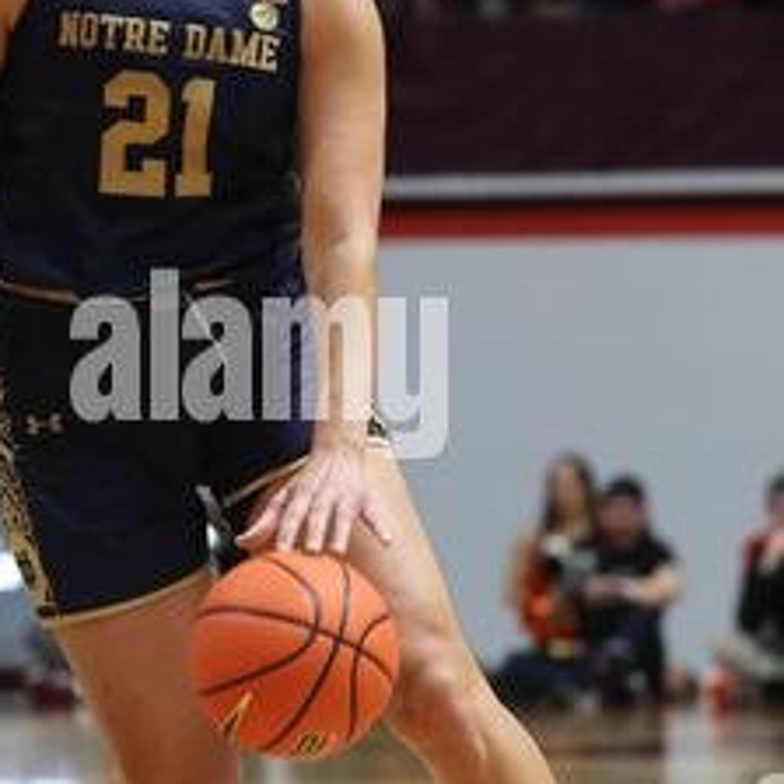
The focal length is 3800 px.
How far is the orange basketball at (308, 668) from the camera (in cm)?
522.3
